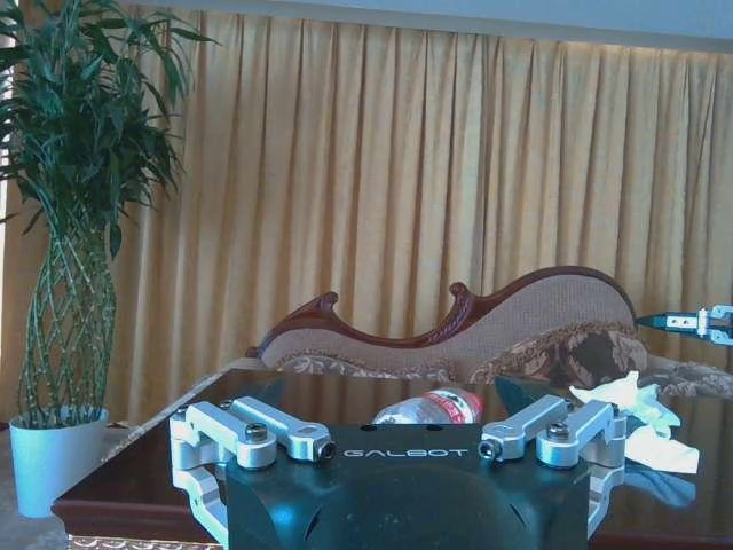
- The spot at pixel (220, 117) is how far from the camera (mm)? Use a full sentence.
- The range from the camera to the spot at pixel (220, 117) is 2475 millimeters.
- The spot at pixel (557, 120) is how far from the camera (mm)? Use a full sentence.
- The range from the camera to the spot at pixel (557, 120) is 2561 millimeters.
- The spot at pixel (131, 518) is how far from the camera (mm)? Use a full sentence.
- The range from the camera to the spot at pixel (131, 518) is 339 millimeters.
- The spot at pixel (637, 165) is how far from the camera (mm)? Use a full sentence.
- The range from the camera to the spot at pixel (637, 165) is 2580 millimeters.
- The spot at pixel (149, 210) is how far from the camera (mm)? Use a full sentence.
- The range from the camera to the spot at pixel (149, 210) is 2449 millimeters.
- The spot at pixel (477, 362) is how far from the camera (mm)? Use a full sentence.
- The range from the camera to the spot at pixel (477, 362) is 1876 millimeters.
